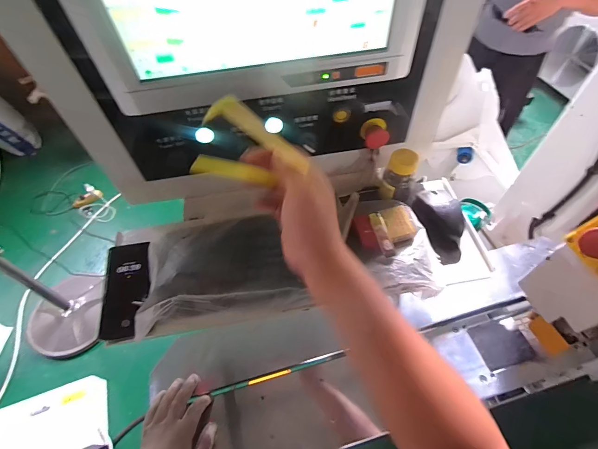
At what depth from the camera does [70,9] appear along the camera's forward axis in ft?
1.174

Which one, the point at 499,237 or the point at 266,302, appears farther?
the point at 499,237

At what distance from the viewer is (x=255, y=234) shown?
52.3cm

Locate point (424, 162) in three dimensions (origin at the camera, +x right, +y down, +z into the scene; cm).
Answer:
(61.0, -30.2, 156.3)

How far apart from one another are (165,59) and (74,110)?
172 mm

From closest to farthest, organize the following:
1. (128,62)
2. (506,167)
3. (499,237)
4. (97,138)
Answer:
(128,62) → (97,138) → (499,237) → (506,167)

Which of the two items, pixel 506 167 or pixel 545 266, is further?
pixel 506 167

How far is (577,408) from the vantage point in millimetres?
1170

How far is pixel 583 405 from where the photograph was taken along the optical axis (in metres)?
1.167

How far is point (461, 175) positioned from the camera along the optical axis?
1568 millimetres

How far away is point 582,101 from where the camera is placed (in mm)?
755

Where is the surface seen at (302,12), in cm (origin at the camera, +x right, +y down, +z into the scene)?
(0.4, -26.3, 40.0)

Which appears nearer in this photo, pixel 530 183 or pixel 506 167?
pixel 530 183

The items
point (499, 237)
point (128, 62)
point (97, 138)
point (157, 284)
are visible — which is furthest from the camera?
point (499, 237)

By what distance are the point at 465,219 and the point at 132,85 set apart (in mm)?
563

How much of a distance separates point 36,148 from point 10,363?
1354mm

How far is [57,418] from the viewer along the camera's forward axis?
3.837 ft

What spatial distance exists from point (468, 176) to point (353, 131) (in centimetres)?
118.9

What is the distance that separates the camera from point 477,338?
620 millimetres

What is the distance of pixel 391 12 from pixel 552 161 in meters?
0.704

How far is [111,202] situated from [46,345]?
0.789 m

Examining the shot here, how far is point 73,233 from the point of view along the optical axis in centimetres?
168.7

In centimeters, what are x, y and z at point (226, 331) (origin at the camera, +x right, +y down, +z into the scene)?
(-13.3, 19.6, 59.0)
